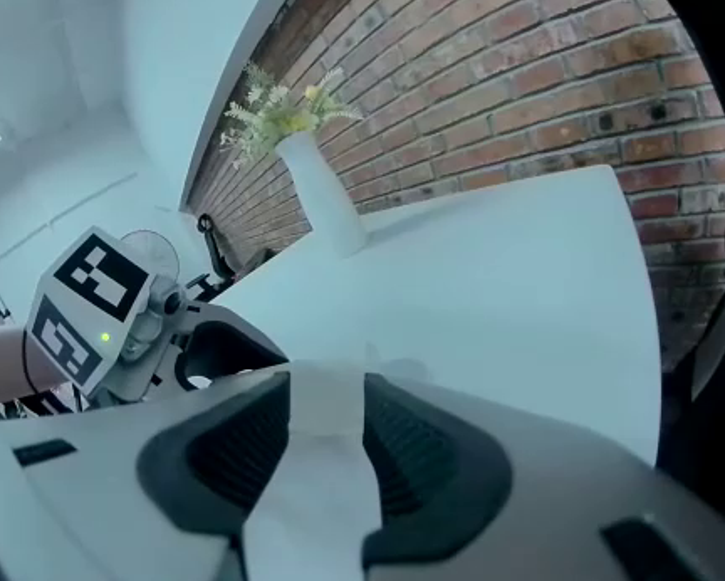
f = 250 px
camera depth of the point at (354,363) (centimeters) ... 22.0
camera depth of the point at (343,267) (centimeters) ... 42.2
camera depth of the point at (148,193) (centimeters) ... 224.6
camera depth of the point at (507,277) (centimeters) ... 22.5
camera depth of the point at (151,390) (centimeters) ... 13.2
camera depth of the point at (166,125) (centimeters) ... 120.5
